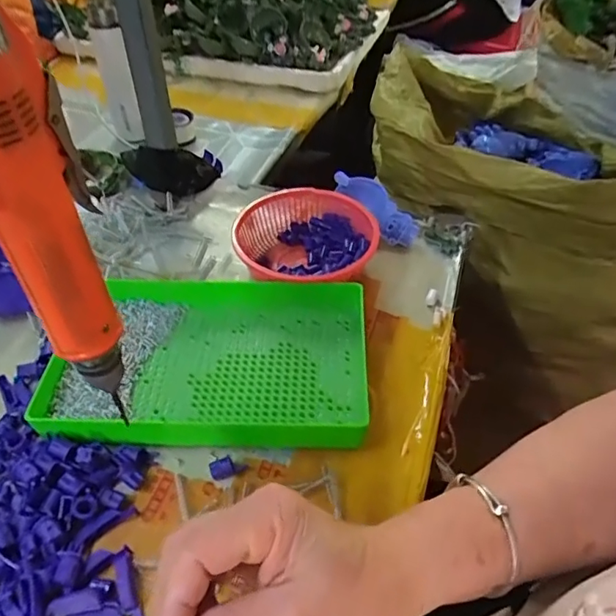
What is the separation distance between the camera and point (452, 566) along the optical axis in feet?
0.905

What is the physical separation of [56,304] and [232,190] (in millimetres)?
402

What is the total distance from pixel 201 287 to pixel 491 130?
0.512 m

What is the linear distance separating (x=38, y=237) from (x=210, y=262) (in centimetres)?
32.5

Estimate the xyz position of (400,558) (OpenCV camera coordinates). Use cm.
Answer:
(4.5, 12.3, 26.6)

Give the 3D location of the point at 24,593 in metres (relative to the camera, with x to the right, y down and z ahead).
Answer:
(-0.168, 0.170, 0.323)

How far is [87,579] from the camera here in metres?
0.333

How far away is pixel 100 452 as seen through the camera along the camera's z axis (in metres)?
0.389

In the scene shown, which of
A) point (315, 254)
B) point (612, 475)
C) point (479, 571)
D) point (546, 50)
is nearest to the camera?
point (479, 571)

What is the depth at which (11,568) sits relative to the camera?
328mm

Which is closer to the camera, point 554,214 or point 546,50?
point 554,214

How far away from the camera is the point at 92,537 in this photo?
0.354 m

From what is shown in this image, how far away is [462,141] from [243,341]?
0.502m

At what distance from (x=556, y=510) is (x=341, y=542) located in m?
0.135

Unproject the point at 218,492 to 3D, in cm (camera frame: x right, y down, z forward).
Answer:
(-6.2, 12.8, 37.9)

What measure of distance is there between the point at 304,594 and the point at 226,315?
0.906ft

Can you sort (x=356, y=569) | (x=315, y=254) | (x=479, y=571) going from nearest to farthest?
1. (x=356, y=569)
2. (x=479, y=571)
3. (x=315, y=254)

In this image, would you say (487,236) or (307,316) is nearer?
(307,316)

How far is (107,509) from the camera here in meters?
0.364

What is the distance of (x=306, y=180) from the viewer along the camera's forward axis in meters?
1.763

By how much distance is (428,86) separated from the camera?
0.770m

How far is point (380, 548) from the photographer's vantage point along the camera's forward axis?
10.44 inches

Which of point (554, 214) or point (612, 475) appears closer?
point (612, 475)
